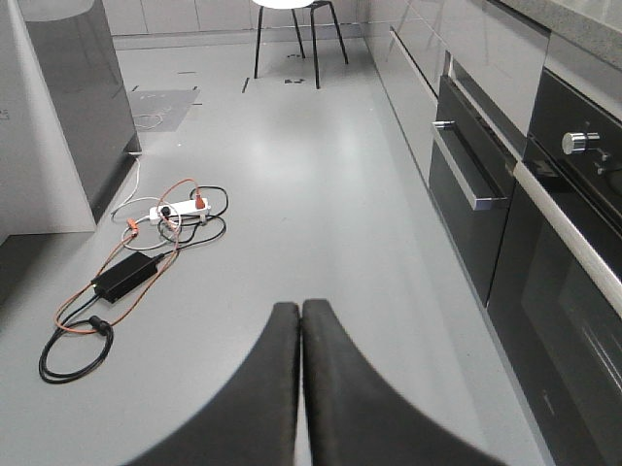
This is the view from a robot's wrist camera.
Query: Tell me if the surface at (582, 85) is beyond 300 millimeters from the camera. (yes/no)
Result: yes
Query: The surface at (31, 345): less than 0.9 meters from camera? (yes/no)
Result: no
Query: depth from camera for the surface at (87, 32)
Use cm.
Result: 178 centimeters
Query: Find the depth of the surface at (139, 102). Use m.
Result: 2.83 meters
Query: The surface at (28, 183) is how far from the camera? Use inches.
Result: 65 inches
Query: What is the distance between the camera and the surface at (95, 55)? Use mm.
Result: 1848 millimeters
